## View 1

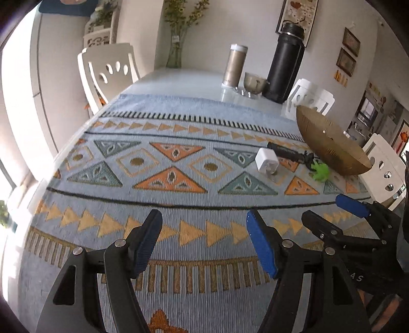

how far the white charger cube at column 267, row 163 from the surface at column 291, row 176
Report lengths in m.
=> Approx. 0.063m
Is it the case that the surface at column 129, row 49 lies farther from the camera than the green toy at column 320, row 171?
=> Yes
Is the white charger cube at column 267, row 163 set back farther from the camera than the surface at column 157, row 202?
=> Yes
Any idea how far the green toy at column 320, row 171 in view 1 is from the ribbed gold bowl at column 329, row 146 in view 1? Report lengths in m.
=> Approx. 0.059m
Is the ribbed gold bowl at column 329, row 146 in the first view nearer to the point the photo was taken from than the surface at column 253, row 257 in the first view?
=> No
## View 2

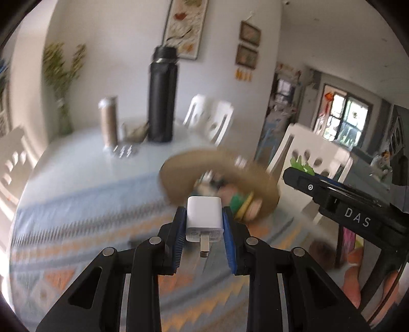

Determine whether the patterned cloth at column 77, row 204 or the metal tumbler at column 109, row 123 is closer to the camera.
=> The patterned cloth
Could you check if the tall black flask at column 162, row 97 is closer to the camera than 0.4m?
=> No
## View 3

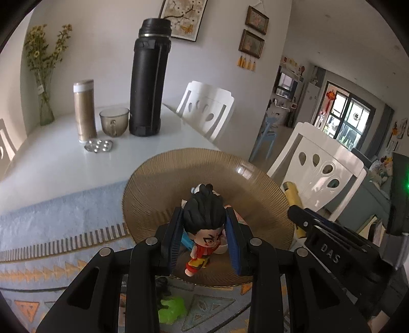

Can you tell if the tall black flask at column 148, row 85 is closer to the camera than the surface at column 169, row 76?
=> Yes
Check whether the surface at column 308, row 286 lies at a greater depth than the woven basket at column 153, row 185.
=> No
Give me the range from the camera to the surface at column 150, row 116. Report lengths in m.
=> Approx. 0.437m
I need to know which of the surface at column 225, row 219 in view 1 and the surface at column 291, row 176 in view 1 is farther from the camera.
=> The surface at column 291, row 176 in view 1
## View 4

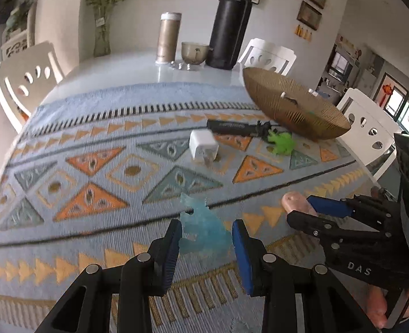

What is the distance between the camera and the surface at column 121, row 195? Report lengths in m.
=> Approx. 0.157m
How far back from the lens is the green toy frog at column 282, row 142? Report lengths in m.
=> Approx. 0.236m
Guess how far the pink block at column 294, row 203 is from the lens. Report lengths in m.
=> Approx. 0.171m
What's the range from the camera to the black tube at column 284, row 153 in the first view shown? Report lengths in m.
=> Approx. 0.259m
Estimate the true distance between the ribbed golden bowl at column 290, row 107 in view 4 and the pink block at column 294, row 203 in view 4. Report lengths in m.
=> Approx. 0.150m
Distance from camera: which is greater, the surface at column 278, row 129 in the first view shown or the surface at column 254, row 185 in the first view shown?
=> The surface at column 278, row 129 in the first view shown
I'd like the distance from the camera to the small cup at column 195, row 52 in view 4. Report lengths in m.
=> Approx. 0.514m
